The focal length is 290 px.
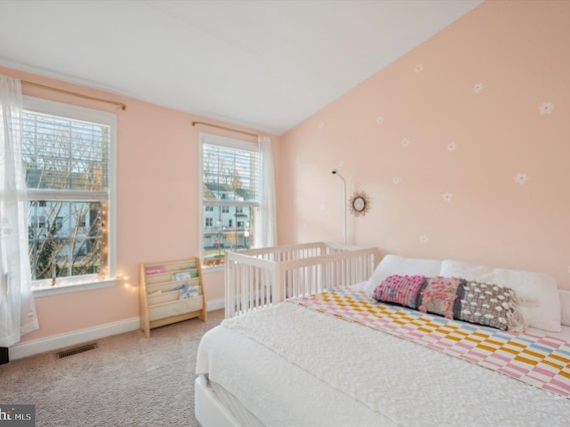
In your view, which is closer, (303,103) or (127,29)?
(127,29)

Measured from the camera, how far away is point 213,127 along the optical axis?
3408 mm

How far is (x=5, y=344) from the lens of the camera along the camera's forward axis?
2143 mm

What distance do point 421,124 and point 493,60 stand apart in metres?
0.64

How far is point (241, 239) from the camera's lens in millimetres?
3709

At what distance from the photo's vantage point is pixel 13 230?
220 cm

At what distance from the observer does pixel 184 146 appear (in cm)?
319

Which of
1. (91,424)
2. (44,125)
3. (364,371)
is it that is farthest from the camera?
(44,125)

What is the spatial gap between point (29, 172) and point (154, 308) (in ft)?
5.06

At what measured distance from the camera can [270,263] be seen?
2124 millimetres

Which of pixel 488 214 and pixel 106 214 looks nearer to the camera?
pixel 488 214

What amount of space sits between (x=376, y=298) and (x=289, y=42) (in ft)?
6.87

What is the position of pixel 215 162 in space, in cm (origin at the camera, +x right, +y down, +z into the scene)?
(-83, -60, 346)

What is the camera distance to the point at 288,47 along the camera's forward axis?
7.90 feet

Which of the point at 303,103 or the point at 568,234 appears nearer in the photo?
the point at 568,234

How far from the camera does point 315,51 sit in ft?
8.18

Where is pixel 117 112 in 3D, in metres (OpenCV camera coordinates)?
(-1.59, -0.96, 2.76)

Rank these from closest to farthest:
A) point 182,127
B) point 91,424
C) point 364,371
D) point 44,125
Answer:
point 364,371 → point 91,424 → point 44,125 → point 182,127

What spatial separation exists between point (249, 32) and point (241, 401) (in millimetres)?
2382

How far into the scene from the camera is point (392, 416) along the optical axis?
2.86 feet

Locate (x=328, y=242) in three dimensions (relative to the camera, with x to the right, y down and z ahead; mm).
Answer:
(500, 328, 3321)

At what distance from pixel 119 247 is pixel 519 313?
312 cm

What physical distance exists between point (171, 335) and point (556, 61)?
12.1 feet
